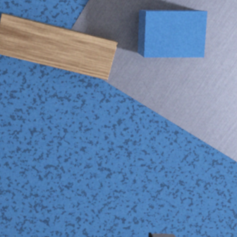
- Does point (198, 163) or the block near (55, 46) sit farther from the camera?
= point (198, 163)
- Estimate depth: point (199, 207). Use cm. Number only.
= 47.6
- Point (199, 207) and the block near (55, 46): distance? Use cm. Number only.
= 21.6
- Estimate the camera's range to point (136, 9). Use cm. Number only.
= 41.5
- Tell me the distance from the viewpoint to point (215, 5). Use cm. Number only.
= 42.4
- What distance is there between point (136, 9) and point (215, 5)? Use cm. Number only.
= 7.1
